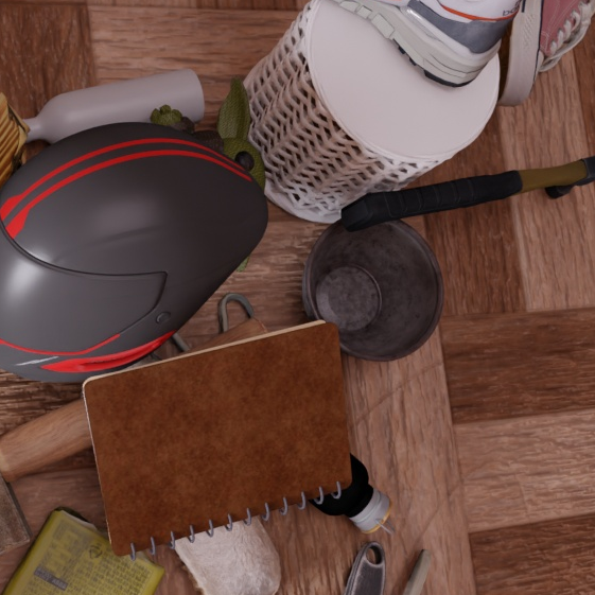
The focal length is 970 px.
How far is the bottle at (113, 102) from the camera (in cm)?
90.6
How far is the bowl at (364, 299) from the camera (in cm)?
95.6
